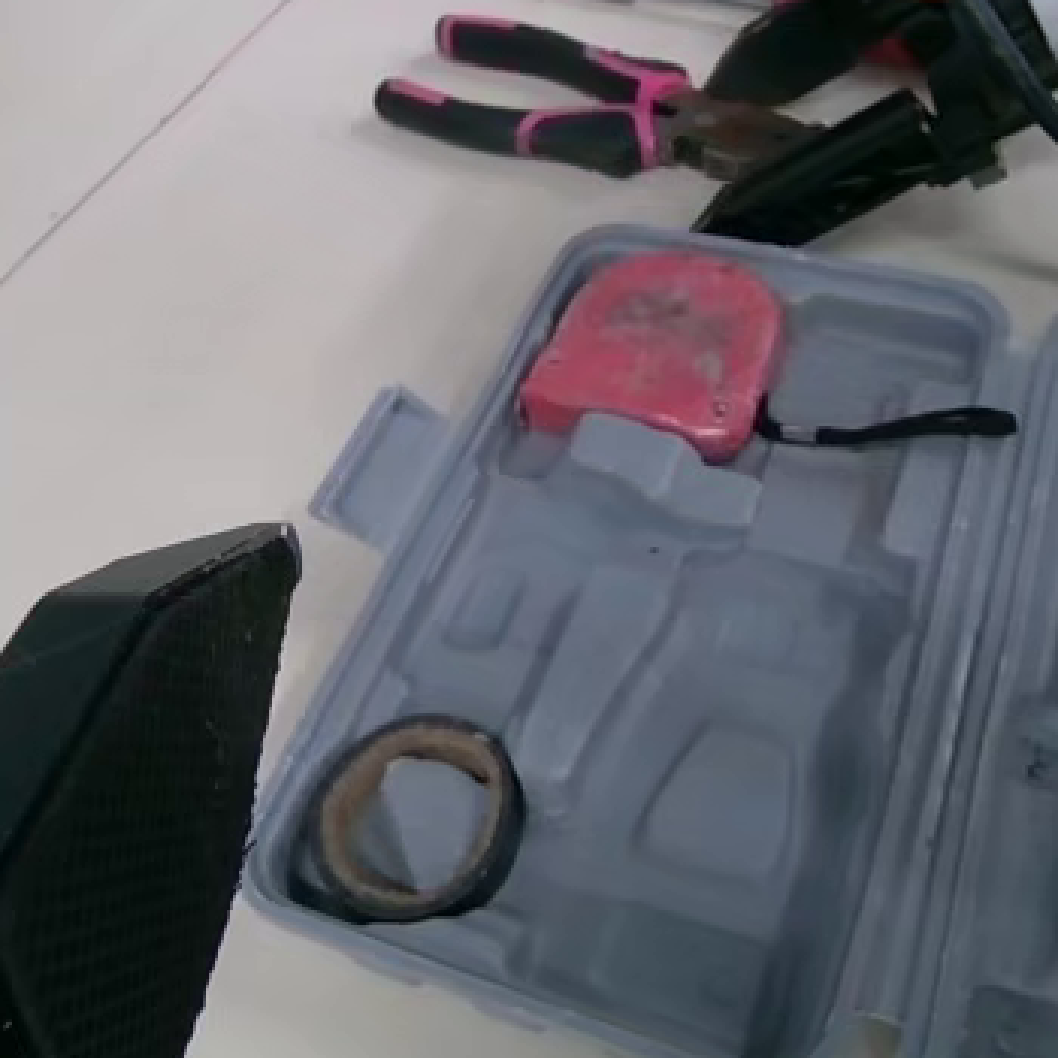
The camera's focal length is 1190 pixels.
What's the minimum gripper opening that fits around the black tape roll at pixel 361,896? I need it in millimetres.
About 45 mm across.
